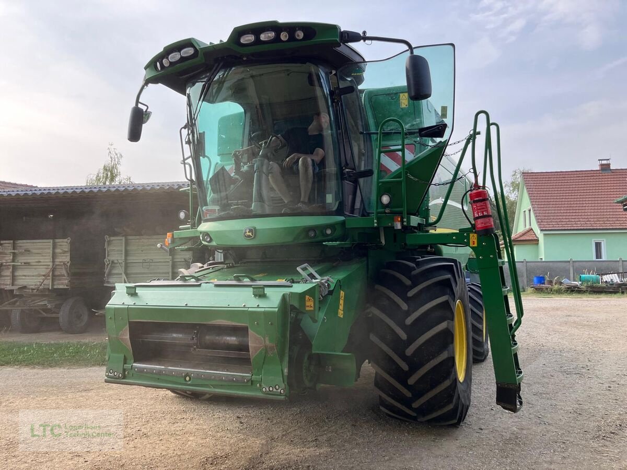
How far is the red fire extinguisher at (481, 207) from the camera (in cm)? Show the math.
Edges: (476, 186), (486, 234)
Real size: about 37.3 cm
Size in the image = sqrt((486 - 476)^2 + (234 - 186)^2) = 49 px
Focal length: about 500 px
Depth = focal length * real size / size in the image = 500 * 37.3 / 49 = 380.6 cm
